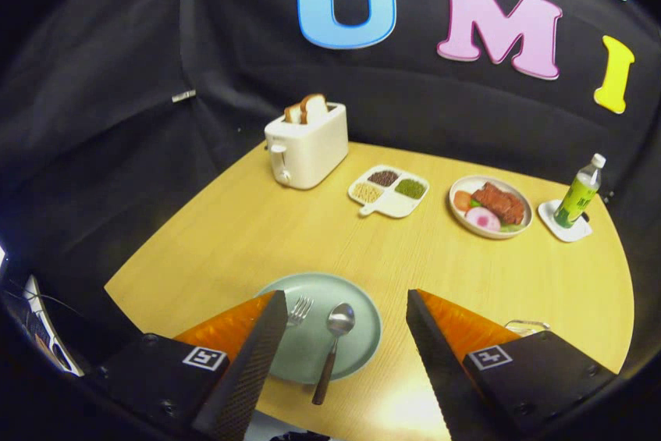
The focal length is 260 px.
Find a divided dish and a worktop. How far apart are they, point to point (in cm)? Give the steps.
Divided dish: pixel (389, 190), depth ≈ 58.2 cm
Worktop: pixel (236, 240), depth ≈ 47.5 cm
Offset across the image ≈ 34.1 cm
Depth offset = 58.2 - 47.5 = 10.7 cm
Straight-line distance = sqrt(offset across the image^2 + depth offset^2) = sqrt(34.1^2 + 10.7^2) = 35.7 cm
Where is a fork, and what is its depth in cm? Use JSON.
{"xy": [299, 311], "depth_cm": 34.5}
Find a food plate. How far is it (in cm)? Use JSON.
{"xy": [491, 206], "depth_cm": 50.8}
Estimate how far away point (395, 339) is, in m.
0.306
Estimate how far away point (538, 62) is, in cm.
47.0
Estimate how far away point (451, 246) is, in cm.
45.1
